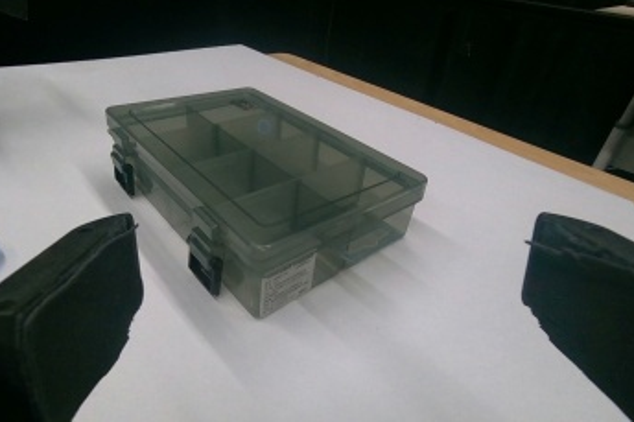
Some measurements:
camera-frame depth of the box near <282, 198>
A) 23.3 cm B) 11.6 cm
A
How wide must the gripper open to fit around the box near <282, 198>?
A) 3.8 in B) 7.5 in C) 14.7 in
B
